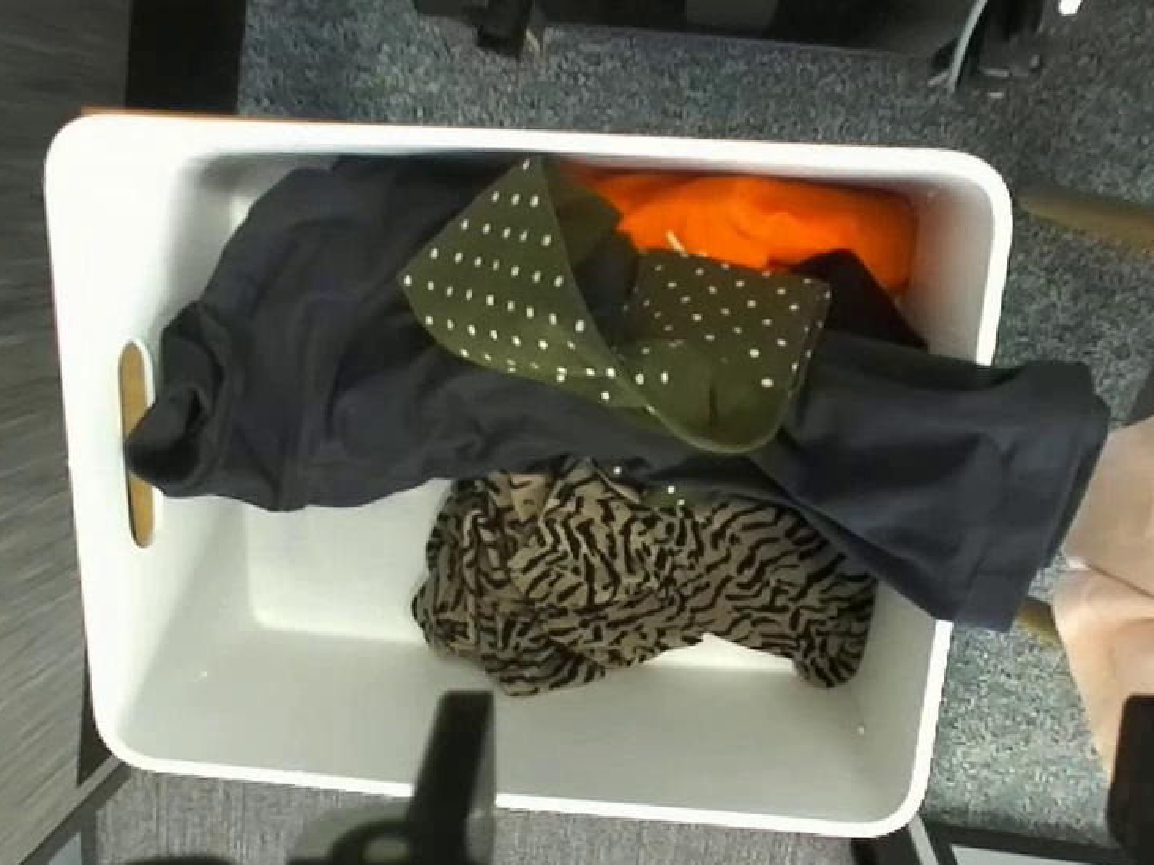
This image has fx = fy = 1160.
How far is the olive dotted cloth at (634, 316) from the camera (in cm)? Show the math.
Physical size ≈ 16.8 cm
Endpoints: (442, 231), (798, 389)
Size in pixels = √((798 - 442)² + (389 - 231)²) = 389 px
Distance from the camera = focal length × physical size / size in pixels = 1160 × 16.8 / 389 = 50.1 cm
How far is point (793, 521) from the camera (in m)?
0.598
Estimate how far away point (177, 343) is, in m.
0.560
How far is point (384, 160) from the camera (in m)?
0.533
